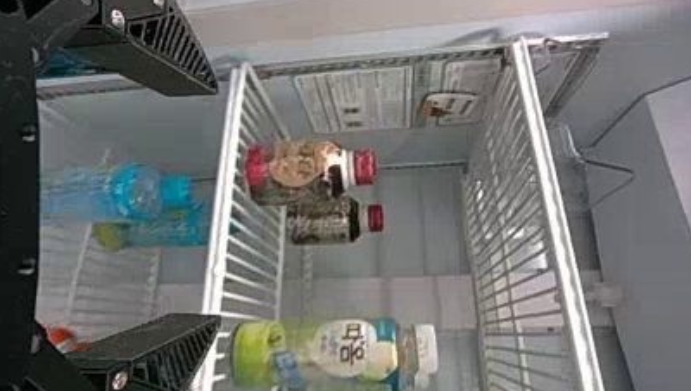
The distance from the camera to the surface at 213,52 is 16.0 in.
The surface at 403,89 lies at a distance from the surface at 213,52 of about 8.7 in.
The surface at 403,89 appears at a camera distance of 18.1 in.
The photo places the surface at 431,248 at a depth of 25.2 in.
